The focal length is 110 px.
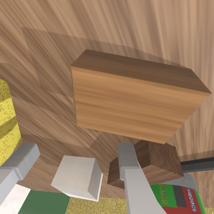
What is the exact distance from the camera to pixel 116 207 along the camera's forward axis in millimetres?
449

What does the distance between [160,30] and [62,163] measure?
157mm

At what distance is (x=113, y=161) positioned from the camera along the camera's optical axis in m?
0.13

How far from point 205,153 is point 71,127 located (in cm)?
11.8

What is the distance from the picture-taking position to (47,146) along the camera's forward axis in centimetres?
13.8

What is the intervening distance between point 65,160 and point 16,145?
0.06 m

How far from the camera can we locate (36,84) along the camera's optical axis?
7.5cm

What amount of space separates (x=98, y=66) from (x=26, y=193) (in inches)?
23.69

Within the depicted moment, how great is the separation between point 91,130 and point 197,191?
130mm

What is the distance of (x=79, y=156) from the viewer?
14.4cm

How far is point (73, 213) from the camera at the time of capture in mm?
506

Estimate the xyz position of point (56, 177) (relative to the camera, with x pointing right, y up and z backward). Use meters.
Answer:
(-0.057, -0.080, -0.130)

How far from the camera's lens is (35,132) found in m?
0.12

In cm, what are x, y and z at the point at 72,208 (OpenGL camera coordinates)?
(-15.7, -46.3, -52.2)

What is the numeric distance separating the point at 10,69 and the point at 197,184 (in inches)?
8.83

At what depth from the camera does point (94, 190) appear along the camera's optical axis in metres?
0.14

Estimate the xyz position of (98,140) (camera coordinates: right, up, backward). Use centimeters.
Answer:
(-0.9, -3.2, -11.0)

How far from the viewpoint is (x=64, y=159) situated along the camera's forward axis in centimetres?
14.5
